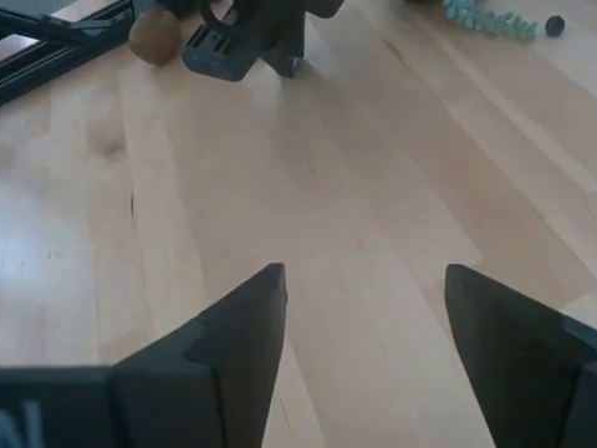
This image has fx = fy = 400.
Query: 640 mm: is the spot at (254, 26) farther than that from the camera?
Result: No
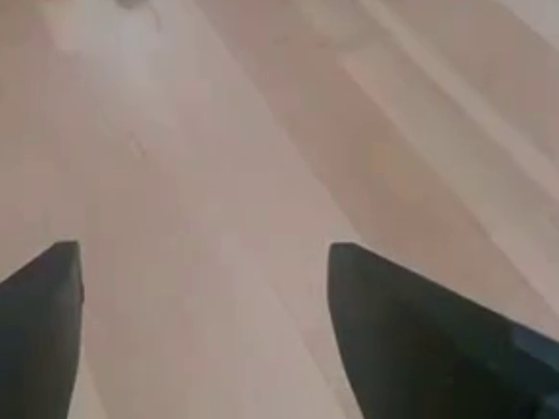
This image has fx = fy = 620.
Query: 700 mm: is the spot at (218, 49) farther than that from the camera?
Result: No
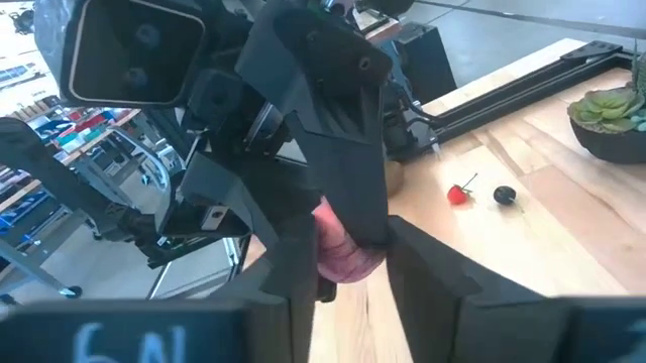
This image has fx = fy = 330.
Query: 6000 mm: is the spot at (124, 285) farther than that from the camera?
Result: No
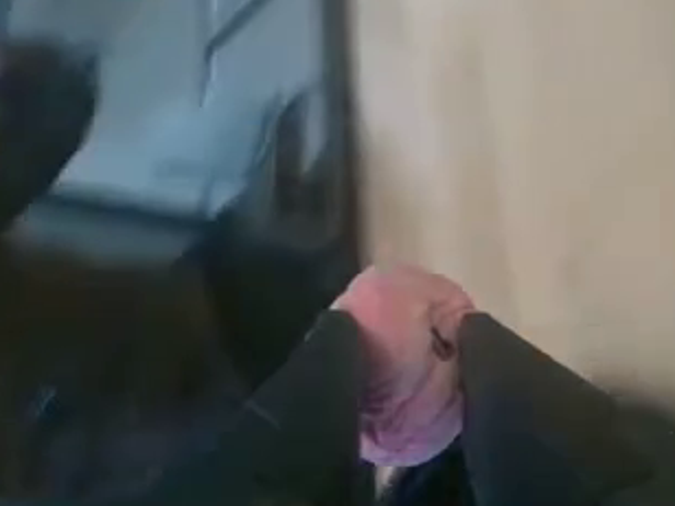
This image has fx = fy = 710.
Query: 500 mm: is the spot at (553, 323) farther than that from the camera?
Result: No
